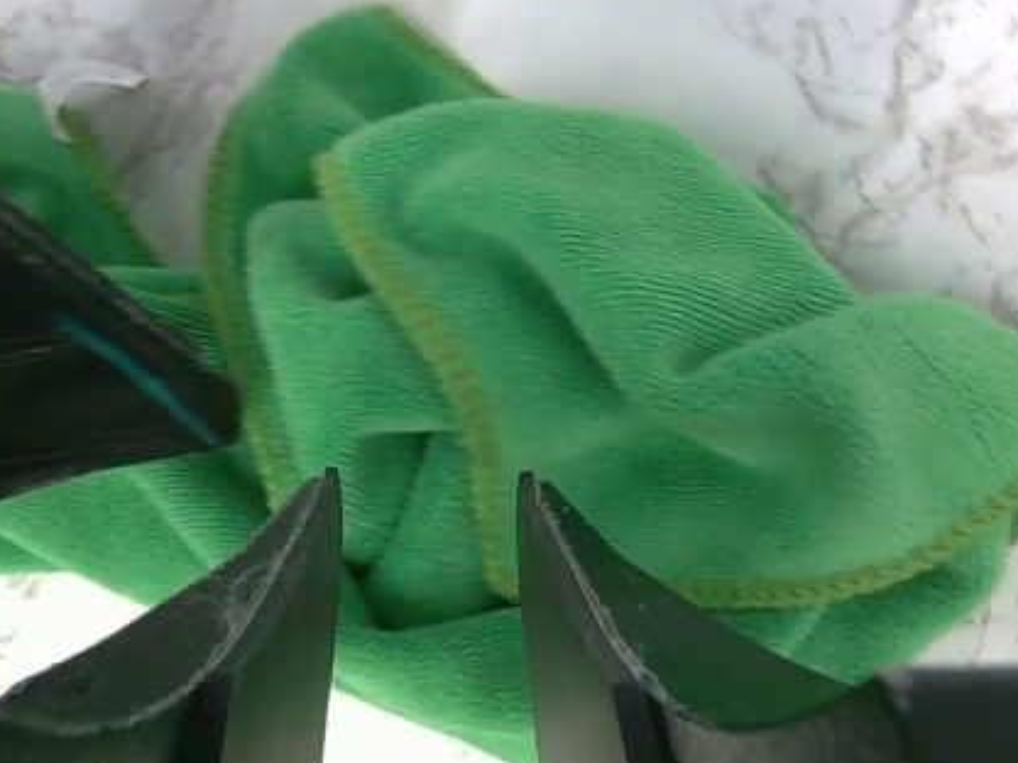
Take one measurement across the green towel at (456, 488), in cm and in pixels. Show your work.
Physical size ≈ 11.4 cm
Opposite edges: (393, 710), (566, 108)
Apparent size = sqrt((566 - 393)^2 + (710 - 108)^2) = 626 px
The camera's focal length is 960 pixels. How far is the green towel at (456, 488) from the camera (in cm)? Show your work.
Depth = focal length * physical size / apparent size = 960 * 11.4 / 626 = 17.5 cm
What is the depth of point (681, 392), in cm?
15.8
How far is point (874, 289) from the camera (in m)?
0.192
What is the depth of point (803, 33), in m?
0.193
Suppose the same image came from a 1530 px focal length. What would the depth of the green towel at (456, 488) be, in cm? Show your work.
Depth = focal length * physical size / apparent size = 1530 * 11.4 / 626 = 27.9 cm
